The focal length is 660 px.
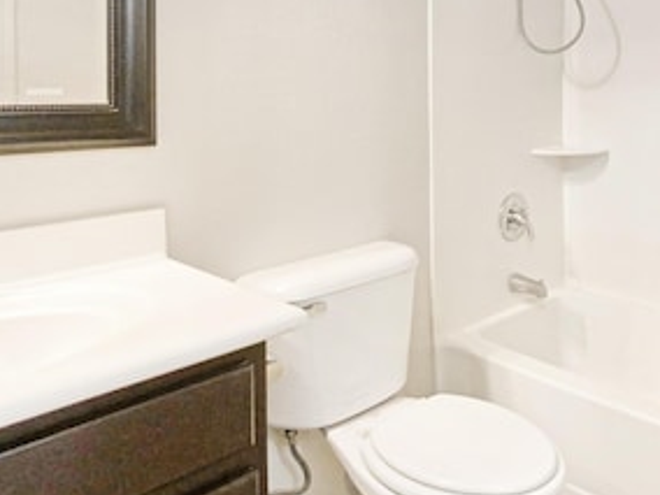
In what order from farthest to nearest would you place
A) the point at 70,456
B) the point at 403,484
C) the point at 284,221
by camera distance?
the point at 284,221
the point at 403,484
the point at 70,456

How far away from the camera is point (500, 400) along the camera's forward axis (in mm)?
1921

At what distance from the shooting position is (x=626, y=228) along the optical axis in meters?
2.25

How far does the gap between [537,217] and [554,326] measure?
1.31 feet

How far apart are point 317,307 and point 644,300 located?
4.32ft

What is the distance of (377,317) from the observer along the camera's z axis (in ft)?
5.49

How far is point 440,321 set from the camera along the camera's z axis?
2058 mm

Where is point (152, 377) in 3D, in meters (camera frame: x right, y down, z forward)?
(-0.22, 0.16, 0.97)

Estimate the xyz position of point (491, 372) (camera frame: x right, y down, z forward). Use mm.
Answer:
(481, 364, 1927)

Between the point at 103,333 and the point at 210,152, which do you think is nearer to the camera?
the point at 103,333

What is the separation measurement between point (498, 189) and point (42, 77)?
54.0 inches

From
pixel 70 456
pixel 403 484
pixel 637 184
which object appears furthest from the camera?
pixel 637 184

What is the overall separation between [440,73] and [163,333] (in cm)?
123

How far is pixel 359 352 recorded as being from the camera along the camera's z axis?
165 centimetres

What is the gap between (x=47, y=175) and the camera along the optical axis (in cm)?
139

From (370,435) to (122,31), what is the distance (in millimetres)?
999

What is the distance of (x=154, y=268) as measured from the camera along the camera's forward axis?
1.43 meters

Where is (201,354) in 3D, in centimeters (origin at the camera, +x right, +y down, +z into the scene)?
(-16, 14, 100)

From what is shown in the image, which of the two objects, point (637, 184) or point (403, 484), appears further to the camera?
point (637, 184)

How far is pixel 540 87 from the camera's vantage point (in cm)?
226

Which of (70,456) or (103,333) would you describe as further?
(103,333)

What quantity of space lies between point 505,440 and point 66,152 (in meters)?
1.06

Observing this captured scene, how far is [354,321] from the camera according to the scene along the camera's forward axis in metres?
1.64
